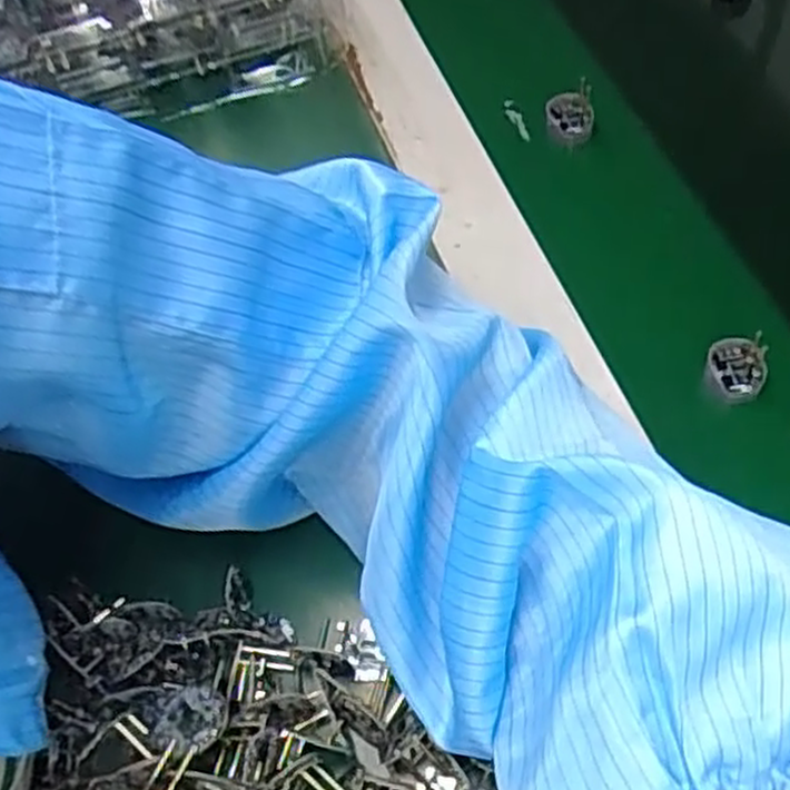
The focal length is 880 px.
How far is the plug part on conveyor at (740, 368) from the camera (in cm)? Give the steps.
Edges: (736, 336), (736, 404)
True size ≈ 3.1 cm
Apparent size = 404 - 336 = 68 px
Distance = focal length × true size / apparent size = 880 × 3.1 / 68 = 40.1 cm
